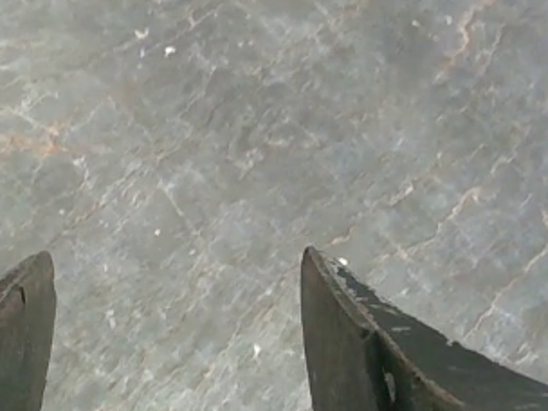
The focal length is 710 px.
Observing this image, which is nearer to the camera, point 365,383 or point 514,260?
point 365,383

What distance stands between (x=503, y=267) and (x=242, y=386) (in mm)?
255

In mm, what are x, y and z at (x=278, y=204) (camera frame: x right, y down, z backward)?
(2, -1, -507)

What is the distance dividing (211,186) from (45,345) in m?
0.35

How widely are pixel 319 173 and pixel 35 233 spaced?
0.22 meters

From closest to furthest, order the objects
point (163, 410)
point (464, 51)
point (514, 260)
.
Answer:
point (163, 410), point (514, 260), point (464, 51)

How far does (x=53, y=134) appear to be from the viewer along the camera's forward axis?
0.45 m

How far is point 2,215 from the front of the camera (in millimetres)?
409

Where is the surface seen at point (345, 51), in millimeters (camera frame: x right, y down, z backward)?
(60, -133, -618)

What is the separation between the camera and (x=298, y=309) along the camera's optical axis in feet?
1.56

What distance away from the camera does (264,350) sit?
1.471ft

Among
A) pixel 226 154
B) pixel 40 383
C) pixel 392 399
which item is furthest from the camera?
pixel 226 154

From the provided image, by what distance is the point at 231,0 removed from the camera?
58.4 centimetres

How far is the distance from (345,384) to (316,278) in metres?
0.03

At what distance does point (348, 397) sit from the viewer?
11.0 centimetres

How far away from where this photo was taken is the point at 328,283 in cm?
12.8

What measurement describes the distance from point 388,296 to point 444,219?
0.10 metres

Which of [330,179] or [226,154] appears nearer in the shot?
[226,154]

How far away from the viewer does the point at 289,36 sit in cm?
59.5

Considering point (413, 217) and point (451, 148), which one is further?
point (451, 148)

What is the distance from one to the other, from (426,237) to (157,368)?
245 mm

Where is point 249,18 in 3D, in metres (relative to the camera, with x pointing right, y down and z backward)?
(-0.021, -0.155, -0.583)

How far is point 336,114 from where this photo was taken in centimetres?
57.5
